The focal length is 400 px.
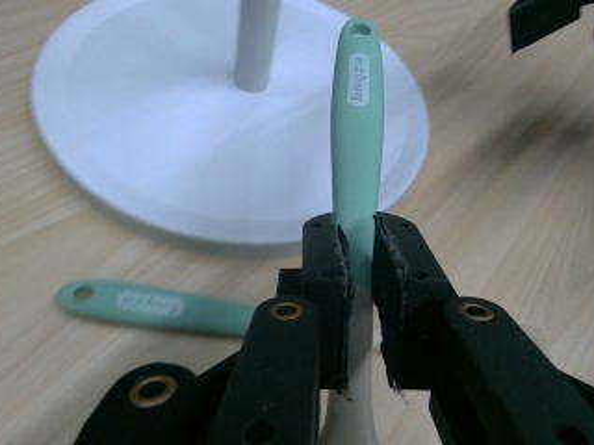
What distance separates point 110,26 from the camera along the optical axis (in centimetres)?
23.3

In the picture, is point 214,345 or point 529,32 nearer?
point 214,345

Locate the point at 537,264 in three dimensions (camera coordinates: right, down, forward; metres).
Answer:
(0.127, 0.022, 0.204)

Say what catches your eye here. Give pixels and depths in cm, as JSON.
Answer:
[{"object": "brush handle", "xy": [151, 306], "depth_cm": 15.3}, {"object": "spatula", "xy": [355, 112], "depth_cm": 11.0}]

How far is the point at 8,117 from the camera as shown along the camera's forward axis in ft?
0.651

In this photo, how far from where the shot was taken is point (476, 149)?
247mm

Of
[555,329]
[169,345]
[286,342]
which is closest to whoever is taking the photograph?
[286,342]

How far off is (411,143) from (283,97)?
0.250 feet

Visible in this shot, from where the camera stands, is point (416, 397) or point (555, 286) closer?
point (416, 397)

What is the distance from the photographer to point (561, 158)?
257mm

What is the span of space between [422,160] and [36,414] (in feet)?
0.652

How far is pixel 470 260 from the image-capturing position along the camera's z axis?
0.651 feet

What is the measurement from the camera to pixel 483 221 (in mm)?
214

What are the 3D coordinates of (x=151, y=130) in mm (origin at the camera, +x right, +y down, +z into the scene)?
(-69, -44, 196)

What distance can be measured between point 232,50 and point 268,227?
0.408 feet

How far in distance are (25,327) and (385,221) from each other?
13.5 cm

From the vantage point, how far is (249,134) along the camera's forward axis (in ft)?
0.675

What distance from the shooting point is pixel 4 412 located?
135 millimetres
